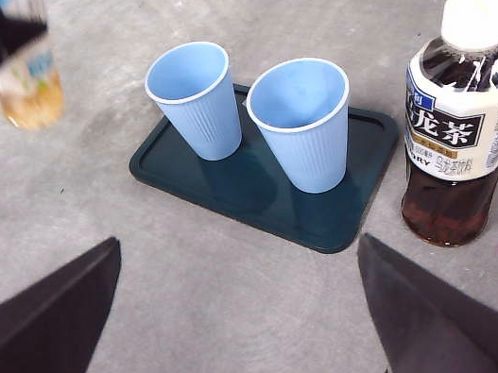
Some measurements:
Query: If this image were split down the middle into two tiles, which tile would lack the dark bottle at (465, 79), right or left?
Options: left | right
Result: left
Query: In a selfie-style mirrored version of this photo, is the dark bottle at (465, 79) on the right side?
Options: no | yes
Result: no
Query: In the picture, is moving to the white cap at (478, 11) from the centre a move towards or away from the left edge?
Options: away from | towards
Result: away from
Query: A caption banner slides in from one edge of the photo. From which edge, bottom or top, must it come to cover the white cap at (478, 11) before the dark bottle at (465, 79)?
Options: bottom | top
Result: top
